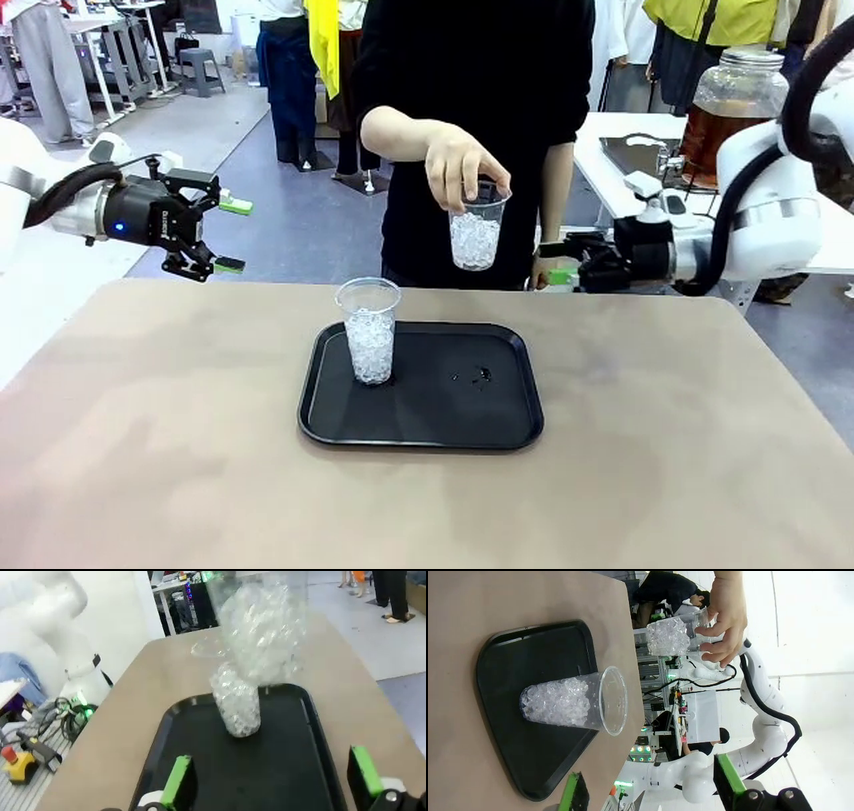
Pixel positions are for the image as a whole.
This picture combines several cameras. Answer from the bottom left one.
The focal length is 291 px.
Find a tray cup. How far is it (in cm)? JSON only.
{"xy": [237, 704], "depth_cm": 39.8}
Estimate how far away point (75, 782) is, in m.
0.39
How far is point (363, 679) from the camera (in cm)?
49.9
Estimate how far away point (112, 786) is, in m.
0.37
